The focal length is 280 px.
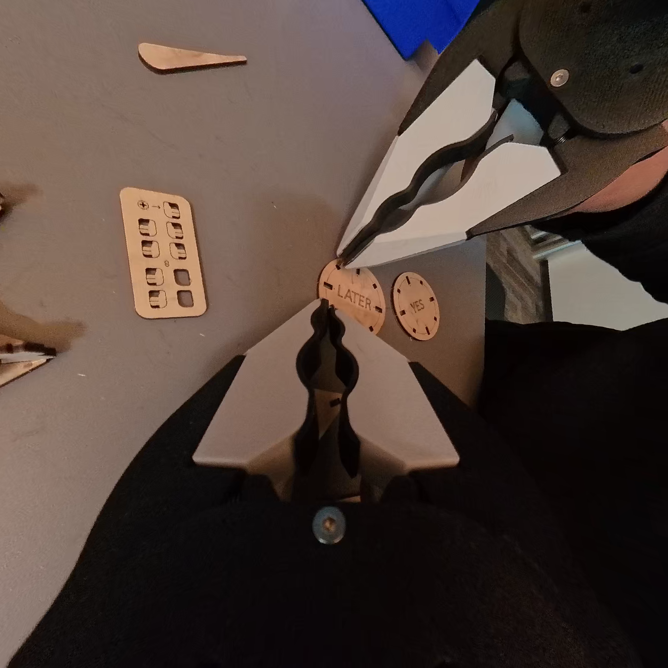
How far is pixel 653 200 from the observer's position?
16.1cm

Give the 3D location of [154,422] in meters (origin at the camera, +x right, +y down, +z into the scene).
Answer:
(-0.066, 0.033, 0.103)

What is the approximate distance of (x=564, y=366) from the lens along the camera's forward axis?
0.667ft

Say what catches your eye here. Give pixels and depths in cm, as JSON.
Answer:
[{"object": "grey table", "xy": [235, 162], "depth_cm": 14.5}, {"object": "round wooden disc", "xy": [356, 302], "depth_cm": 17.3}]

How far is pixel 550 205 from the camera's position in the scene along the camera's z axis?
118mm

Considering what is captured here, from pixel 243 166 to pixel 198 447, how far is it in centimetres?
14.1

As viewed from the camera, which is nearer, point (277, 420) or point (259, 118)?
point (277, 420)

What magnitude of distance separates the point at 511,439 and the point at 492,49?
0.214m

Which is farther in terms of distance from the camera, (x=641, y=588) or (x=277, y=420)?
(x=641, y=588)

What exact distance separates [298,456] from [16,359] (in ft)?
0.285

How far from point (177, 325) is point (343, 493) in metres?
0.113

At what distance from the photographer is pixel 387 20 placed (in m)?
0.259

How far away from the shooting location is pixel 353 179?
0.652ft

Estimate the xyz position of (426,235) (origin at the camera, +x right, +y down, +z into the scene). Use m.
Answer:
(0.045, -0.048, 0.136)

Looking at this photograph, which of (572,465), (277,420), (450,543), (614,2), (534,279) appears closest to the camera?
(450,543)

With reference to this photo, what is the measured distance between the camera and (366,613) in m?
0.041

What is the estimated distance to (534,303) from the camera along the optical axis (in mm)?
2410

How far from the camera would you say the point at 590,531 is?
0.147 meters
